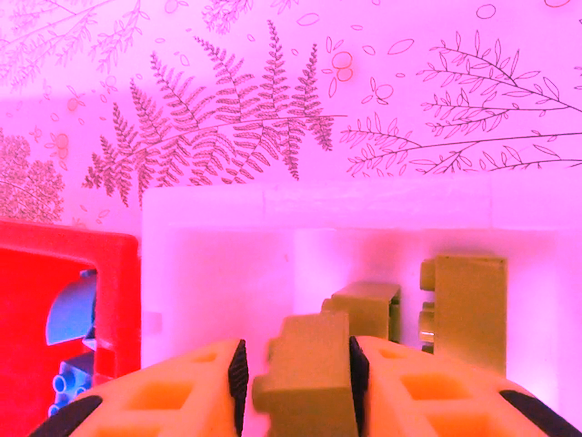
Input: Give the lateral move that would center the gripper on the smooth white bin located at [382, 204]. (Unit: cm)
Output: right: 1.6 centimeters
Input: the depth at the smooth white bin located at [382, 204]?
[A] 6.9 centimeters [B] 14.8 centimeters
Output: [A]
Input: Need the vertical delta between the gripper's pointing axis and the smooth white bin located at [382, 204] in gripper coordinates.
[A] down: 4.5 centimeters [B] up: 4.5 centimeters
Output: [B]
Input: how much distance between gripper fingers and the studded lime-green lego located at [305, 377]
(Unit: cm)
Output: 1.4 centimeters
